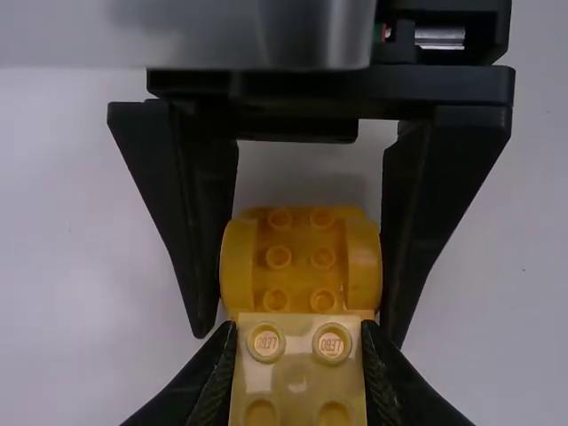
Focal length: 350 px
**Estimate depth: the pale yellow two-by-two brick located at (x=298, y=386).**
The depth is 8cm.

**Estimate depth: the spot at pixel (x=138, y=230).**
The depth is 16cm.

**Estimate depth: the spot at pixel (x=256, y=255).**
The depth is 11cm.

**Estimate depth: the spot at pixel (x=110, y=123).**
The depth is 9cm.

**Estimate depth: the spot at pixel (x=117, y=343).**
The depth is 13cm.

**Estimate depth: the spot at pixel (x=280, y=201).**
The depth is 17cm.

